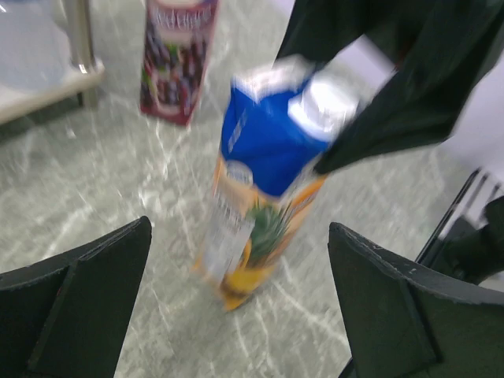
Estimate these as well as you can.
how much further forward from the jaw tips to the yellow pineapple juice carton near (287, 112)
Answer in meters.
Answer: 0.06 m.
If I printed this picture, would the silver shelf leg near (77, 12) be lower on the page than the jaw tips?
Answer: No.
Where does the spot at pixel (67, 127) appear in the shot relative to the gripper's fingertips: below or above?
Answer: Above.
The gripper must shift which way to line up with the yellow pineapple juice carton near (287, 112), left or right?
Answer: Right.
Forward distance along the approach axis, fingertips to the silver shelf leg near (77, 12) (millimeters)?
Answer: 252 mm.
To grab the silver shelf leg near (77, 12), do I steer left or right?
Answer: Left.
